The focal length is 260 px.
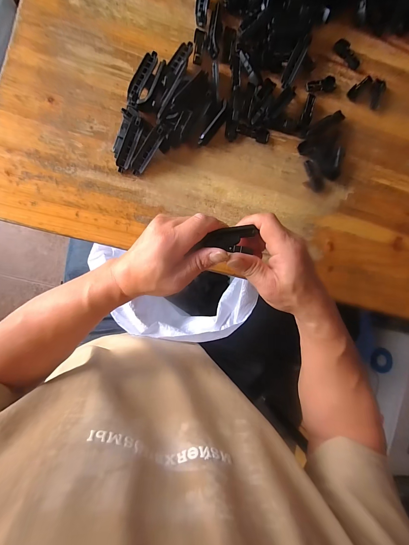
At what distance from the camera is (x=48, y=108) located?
1.141 feet

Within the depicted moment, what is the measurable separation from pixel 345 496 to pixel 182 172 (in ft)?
1.371

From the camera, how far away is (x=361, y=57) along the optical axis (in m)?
0.429

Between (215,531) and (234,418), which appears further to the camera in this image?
(234,418)

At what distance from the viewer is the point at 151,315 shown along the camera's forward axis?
0.501 meters

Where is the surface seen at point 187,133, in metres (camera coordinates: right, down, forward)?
(-0.025, -0.199, 0.369)

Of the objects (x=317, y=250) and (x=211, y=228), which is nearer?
(x=211, y=228)

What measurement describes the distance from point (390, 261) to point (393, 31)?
1.305 feet

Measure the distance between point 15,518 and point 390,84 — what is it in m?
0.706

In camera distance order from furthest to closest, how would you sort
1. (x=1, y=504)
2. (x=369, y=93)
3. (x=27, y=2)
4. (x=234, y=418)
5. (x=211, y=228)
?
1. (x=369, y=93)
2. (x=27, y=2)
3. (x=234, y=418)
4. (x=211, y=228)
5. (x=1, y=504)

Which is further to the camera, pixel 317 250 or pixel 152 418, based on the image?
pixel 317 250

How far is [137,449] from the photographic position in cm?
21.6

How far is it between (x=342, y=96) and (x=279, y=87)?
0.371 feet

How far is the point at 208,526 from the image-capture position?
17.4cm

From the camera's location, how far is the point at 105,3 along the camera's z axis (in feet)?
1.189

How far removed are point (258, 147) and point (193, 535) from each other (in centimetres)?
44.0

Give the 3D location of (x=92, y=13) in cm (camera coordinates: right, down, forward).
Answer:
(-15.7, -36.2, 35.9)

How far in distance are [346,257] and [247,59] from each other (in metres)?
0.339

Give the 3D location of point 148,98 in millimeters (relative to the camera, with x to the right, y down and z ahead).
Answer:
(-78, -241, 356)

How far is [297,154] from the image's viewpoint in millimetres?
408

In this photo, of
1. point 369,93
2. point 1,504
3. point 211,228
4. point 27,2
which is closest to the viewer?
point 1,504

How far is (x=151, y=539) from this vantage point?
0.157m

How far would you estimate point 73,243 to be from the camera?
0.541 metres
